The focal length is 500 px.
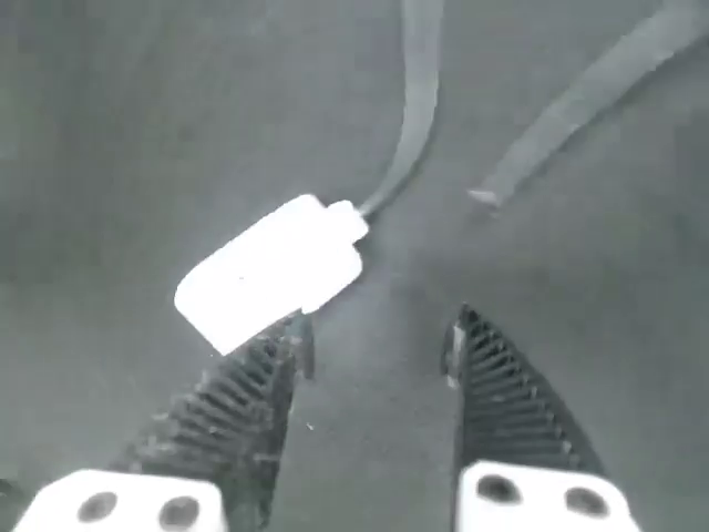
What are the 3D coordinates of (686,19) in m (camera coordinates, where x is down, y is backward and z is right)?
(-0.070, -0.145, 0.098)

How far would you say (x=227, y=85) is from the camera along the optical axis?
0.500 feet

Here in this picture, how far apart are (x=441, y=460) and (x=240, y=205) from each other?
0.124m

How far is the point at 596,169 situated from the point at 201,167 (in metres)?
0.125

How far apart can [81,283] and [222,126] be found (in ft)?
0.243

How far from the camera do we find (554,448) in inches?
3.44

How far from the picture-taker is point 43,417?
19.2cm

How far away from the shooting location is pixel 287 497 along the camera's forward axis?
0.673ft

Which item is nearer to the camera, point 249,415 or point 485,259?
point 249,415

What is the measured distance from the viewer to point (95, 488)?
7.3cm

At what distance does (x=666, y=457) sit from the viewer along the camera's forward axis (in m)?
0.195

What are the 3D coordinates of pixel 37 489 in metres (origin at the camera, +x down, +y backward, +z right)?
(0.093, -0.205, -0.127)

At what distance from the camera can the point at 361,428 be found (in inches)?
7.58

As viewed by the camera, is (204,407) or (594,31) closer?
(204,407)

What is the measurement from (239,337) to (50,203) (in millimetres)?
75

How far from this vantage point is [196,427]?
3.48 inches

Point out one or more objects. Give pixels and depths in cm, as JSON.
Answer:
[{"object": "white outlet socket", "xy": [271, 272], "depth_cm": 15.9}]

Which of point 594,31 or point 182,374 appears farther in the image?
point 182,374
